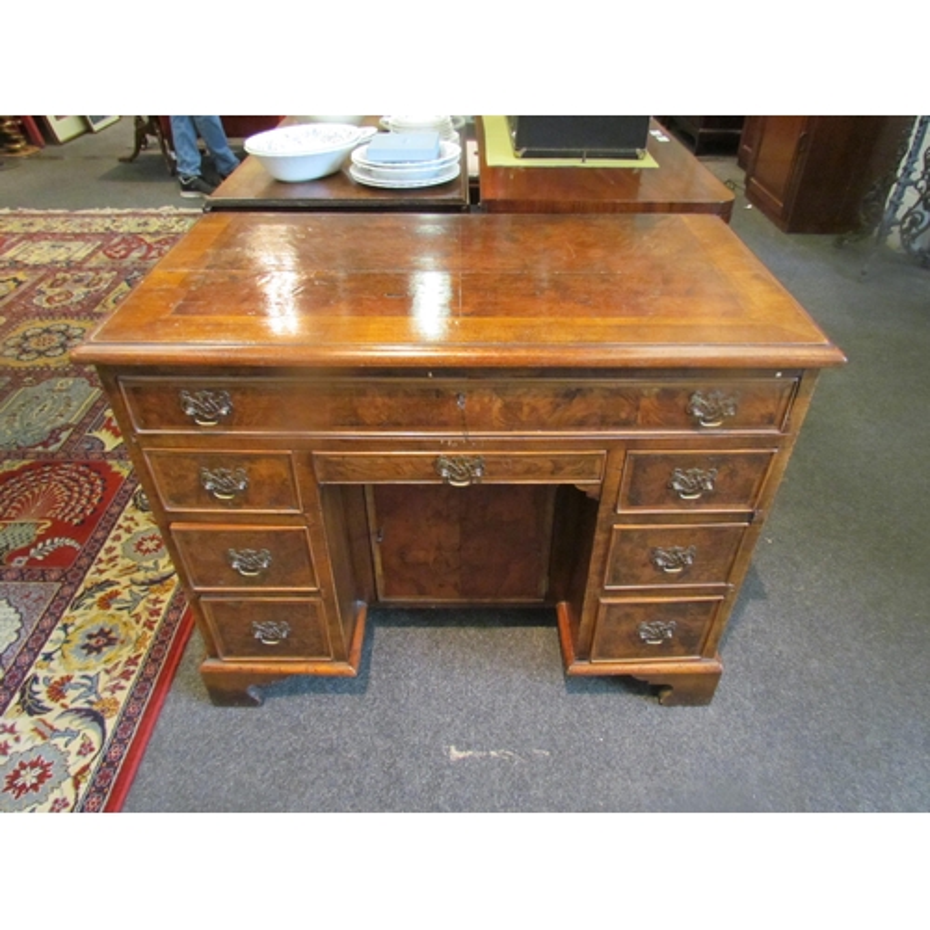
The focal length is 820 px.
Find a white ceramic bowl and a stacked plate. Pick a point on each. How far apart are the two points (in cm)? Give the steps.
White ceramic bowl: at (305, 149), depth ≈ 186.3 cm
Stacked plate: at (408, 168), depth ≈ 183.8 cm
Difference across the image ≈ 24.1 cm
Depth difference = 186.3 − 183.8 = 2.5 cm
Straight-line distance = √(difference across the image² + depth difference²) = √(24.1² + 2.5²) = 24.2 cm
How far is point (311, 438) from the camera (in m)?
1.391
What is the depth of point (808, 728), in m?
1.744
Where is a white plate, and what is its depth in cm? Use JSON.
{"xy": [400, 183], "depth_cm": 184.6}
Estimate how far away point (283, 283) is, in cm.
143.8
